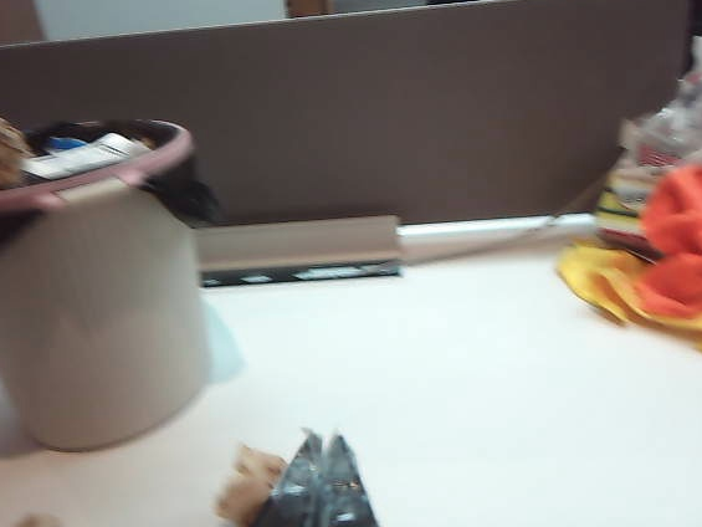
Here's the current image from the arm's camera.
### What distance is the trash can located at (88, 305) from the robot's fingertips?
~43.7 centimetres.

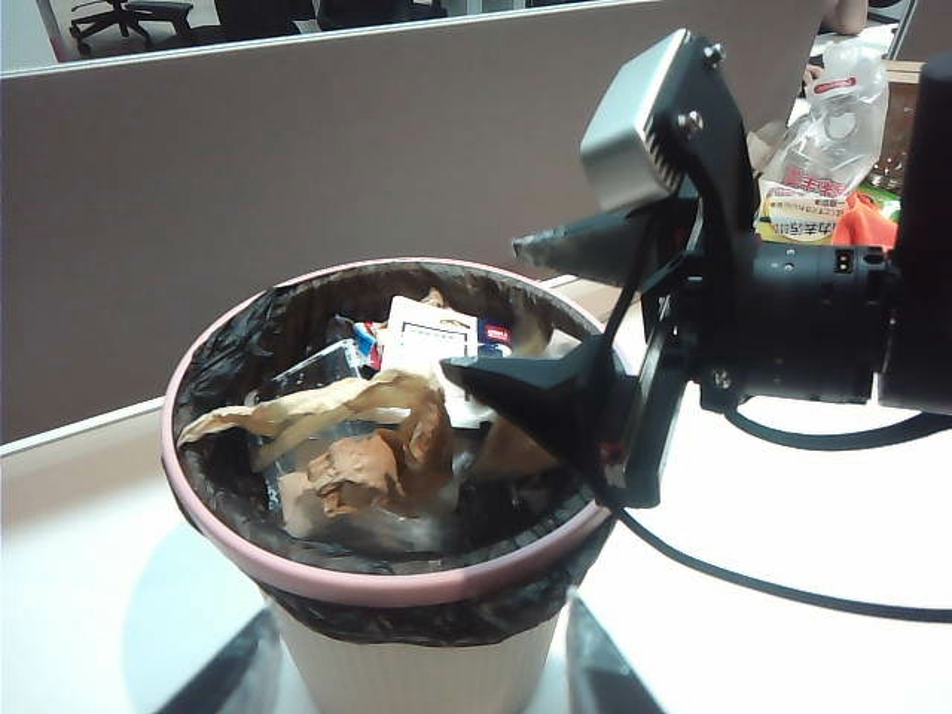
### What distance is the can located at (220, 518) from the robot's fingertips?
~22.8 centimetres.

